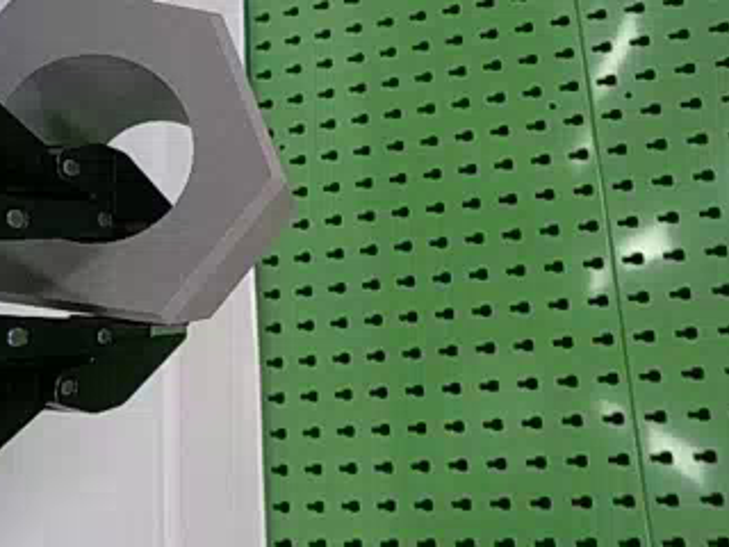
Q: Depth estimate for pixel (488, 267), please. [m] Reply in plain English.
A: Pixel (488, 267) lies at roughly 0.657 m from the camera.
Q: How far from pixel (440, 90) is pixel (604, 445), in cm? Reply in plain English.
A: The direct distance between pixel (604, 445) and pixel (440, 90) works out to 52.7 cm.
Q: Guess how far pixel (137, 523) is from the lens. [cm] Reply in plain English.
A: The estimated depth of pixel (137, 523) from the camera is 47.9 cm.
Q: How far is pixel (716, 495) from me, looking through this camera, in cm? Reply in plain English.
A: Along the camera's viewing axis, pixel (716, 495) is 55.9 cm out.
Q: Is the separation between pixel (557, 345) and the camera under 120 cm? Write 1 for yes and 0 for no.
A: 1
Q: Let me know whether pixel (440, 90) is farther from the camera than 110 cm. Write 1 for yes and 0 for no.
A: 0
